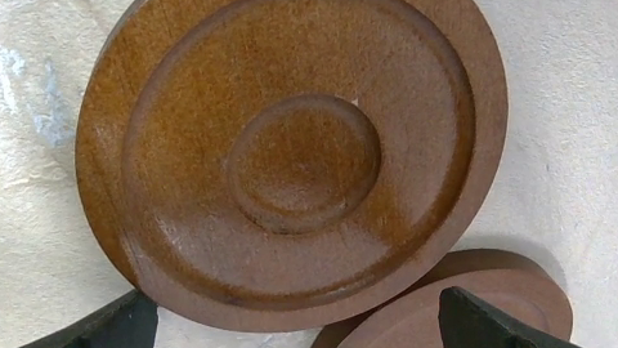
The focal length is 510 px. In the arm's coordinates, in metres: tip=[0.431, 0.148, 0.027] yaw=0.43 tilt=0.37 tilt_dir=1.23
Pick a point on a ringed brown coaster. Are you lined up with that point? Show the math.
Ringed brown coaster: pixel (292, 125)
Spot straight below the gripper: (294, 290)
Gap right in the picture ≈ 0.001 m
Gap up in the picture ≈ 0.051 m
Picture right, in the arm's axes = (cos(yaw), sin(yaw)) = (cos(0.43), sin(0.43)) = (0.909, 0.417)
Picture up, in the arm's axes = (-sin(yaw), cos(yaw)) = (-0.417, 0.909)
Move = gap right × picture right + gap up × picture up = 0.001 × (0.909, 0.417) + 0.051 × (-0.417, 0.909) = (-0.020, 0.047) m
New position = tip + move = (0.431, 0.148) + (-0.020, 0.047) = (0.411, 0.195) m
Distance to move = √((-0.020)² + 0.047²) = 0.051 m
Lined up (within 0.02 m)? 0.051 ≥ 0.02, so no
